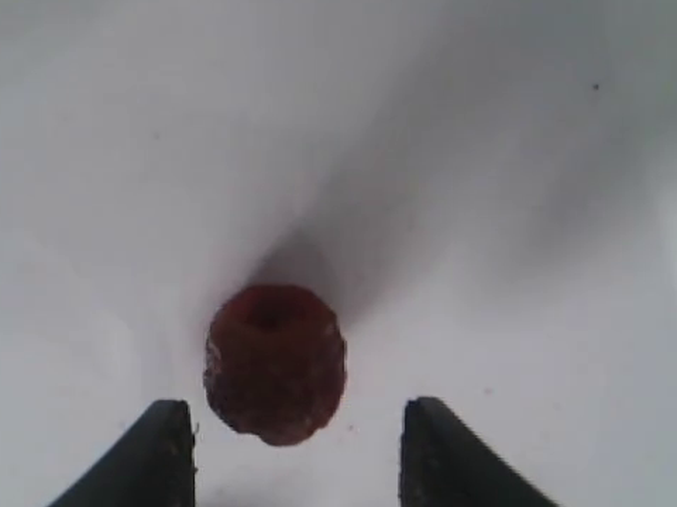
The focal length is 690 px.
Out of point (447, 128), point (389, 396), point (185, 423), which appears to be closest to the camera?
point (185, 423)

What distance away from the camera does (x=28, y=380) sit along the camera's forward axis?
0.121 meters

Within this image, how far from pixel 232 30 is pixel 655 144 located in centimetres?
9.2

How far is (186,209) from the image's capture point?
11.8 centimetres

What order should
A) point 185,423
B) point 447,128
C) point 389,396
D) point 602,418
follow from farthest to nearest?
point 602,418, point 389,396, point 447,128, point 185,423

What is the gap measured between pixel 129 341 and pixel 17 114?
4.4 centimetres

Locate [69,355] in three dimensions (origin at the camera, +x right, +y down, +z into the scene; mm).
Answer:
(-48, 18, 122)

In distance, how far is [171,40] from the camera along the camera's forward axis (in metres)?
0.107

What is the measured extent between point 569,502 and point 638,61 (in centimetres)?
11.6

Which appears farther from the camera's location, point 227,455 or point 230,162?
point 227,455

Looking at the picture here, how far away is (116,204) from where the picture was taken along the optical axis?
11.4cm

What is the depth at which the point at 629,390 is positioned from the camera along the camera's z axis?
0.180 meters

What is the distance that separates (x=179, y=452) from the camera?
0.103 meters

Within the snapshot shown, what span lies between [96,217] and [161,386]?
0.121ft

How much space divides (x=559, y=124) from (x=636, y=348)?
6.7cm

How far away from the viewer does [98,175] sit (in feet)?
0.363

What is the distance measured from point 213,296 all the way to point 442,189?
1.90 inches

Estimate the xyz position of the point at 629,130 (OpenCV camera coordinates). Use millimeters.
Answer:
(59, -25, 146)

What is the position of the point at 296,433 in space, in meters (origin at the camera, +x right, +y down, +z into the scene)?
(-0.007, 0.031, 0.121)

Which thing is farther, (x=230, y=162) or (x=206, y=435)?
(x=206, y=435)

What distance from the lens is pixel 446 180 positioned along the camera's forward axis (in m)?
0.135

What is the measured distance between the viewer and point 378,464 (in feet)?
0.524

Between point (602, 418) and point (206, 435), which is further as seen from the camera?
point (602, 418)
